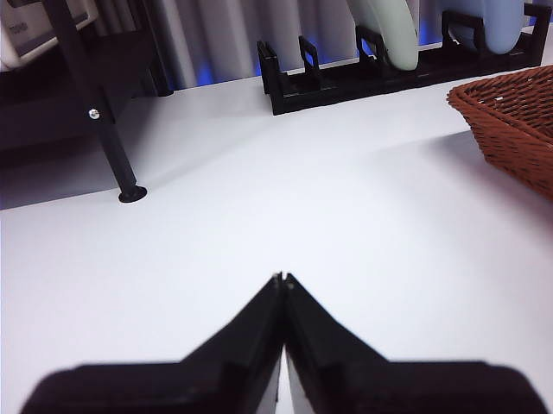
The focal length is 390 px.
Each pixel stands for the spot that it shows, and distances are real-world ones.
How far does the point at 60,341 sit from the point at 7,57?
246 millimetres

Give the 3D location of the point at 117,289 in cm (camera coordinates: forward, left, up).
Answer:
(30.2, 12.7, -6.3)

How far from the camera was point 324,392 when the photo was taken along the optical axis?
0.068 m

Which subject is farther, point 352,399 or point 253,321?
point 253,321

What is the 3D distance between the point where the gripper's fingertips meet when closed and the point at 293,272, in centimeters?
16.0

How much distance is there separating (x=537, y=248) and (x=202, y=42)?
0.658m

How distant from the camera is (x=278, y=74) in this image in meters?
0.545

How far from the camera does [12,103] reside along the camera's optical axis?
340 millimetres

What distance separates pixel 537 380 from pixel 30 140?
1.363 ft

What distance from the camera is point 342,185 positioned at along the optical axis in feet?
1.256

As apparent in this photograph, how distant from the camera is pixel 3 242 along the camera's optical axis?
1.239 feet

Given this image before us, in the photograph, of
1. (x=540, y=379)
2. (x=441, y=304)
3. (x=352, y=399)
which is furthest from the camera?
(x=441, y=304)

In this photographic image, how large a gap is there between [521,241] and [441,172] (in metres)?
0.109

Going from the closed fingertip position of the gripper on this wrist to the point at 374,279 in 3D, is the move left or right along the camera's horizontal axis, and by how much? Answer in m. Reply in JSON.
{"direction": "right", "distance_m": 0.064}

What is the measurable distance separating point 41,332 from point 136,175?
0.730 feet

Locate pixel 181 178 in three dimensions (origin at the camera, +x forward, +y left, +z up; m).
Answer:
(0.441, 0.115, 0.033)

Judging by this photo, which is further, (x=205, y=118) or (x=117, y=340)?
(x=205, y=118)

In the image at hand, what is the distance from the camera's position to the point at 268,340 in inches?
3.66

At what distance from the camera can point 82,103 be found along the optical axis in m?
0.345

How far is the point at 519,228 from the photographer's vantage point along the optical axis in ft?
0.972

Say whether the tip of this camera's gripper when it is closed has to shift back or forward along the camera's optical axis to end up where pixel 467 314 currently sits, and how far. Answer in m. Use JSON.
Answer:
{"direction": "forward", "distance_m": 0.108}

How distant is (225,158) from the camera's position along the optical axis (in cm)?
46.8

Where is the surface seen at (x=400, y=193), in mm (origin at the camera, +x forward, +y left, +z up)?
(356, -107, 13)

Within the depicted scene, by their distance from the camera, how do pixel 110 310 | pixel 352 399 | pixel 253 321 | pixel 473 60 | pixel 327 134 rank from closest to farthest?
pixel 352 399 → pixel 253 321 → pixel 110 310 → pixel 327 134 → pixel 473 60

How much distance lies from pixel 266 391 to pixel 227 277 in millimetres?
207

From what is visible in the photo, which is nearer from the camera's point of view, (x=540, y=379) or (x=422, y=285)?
(x=540, y=379)

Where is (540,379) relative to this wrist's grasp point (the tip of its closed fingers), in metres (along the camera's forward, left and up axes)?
(0.069, -0.132, -0.062)
